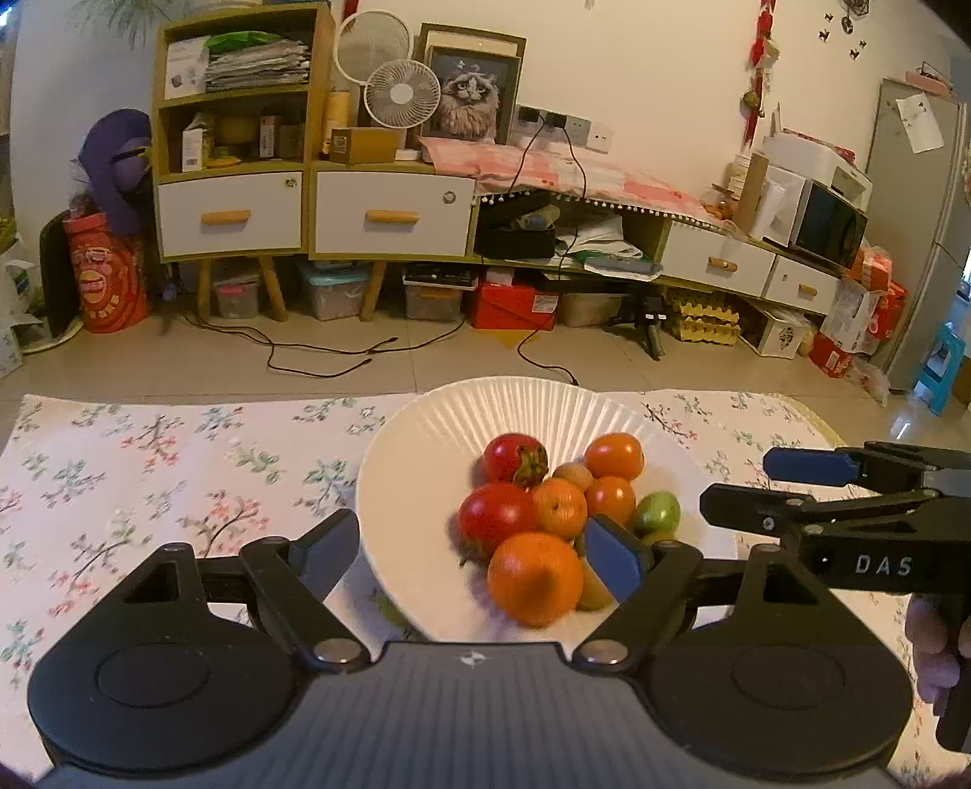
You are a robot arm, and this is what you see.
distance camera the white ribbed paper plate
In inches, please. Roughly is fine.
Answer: 9 in
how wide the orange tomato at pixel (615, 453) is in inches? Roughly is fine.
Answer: 1 in
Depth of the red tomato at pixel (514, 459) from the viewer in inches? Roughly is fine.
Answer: 9 in
